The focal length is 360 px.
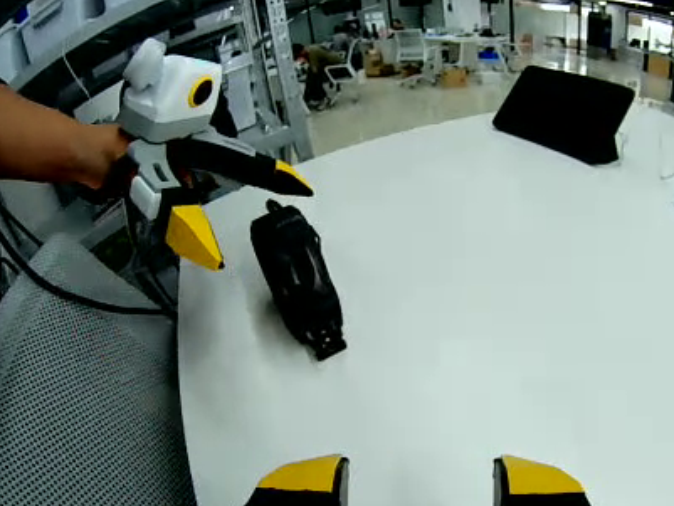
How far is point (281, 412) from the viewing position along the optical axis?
22.3 centimetres

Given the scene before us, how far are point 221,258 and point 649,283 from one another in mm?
335

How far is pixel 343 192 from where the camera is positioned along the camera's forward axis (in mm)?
455

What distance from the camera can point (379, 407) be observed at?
208 mm

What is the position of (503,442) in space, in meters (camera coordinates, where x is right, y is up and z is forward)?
(0.090, -0.109, 0.165)

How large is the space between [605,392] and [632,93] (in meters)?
0.455

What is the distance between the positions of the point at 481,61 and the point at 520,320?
4728 millimetres

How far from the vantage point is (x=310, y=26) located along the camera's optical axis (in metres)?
4.766

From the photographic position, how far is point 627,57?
11.215 ft

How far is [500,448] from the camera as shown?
0.536 feet

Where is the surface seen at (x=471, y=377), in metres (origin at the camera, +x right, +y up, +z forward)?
(0.085, -0.081, 0.207)

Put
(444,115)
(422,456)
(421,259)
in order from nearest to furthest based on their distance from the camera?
(422,456)
(421,259)
(444,115)

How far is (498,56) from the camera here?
12.587 ft

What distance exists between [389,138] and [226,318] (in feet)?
1.382

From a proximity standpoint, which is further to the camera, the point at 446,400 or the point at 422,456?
the point at 446,400

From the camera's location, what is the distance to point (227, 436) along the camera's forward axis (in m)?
0.216

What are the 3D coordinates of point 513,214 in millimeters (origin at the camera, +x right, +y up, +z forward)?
(182, 43, 338)

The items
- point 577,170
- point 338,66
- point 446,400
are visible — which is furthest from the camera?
point 338,66

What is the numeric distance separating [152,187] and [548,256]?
12.63 inches

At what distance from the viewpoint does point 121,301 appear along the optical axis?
0.303 metres

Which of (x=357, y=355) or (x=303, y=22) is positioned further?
(x=303, y=22)

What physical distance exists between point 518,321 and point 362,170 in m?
0.330
